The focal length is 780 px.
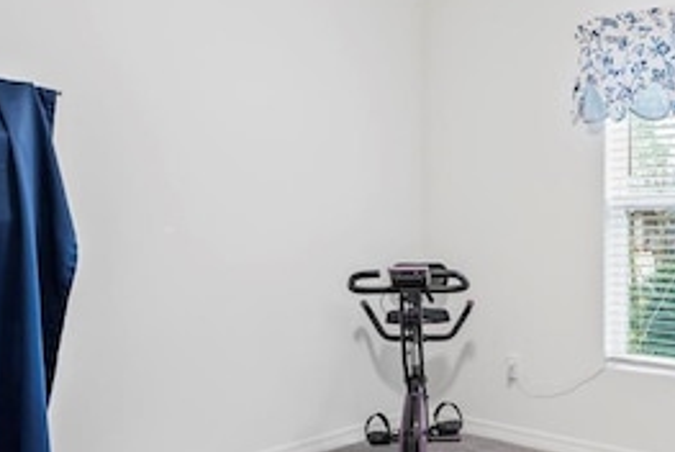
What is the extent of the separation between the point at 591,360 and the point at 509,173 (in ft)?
3.34

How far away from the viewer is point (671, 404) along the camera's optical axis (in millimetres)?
3171

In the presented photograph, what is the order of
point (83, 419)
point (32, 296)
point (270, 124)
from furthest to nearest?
point (270, 124) > point (83, 419) > point (32, 296)

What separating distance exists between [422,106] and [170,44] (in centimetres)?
147

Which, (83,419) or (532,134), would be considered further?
(532,134)

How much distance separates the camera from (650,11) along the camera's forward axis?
320 cm

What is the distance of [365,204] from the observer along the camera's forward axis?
4012mm

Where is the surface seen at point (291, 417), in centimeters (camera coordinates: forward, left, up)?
(369, 19, -88)

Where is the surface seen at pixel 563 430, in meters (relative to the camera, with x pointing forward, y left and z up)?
(3.60, -1.09, -0.98)

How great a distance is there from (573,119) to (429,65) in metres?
1.01

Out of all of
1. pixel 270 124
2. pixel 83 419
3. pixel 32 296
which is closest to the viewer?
pixel 32 296

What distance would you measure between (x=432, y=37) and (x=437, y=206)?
36.6 inches

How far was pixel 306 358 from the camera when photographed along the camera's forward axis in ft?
12.3

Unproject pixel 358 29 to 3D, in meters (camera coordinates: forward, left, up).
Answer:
(3.99, -0.12, 0.99)

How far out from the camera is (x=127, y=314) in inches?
126

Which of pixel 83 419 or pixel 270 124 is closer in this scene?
pixel 83 419

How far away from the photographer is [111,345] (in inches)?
124

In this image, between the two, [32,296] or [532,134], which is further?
[532,134]

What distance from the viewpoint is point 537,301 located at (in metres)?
3.73

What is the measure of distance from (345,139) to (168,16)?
3.34ft

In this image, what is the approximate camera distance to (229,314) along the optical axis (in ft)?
11.5

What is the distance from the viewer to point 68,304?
9.43ft

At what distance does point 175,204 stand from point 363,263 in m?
1.05
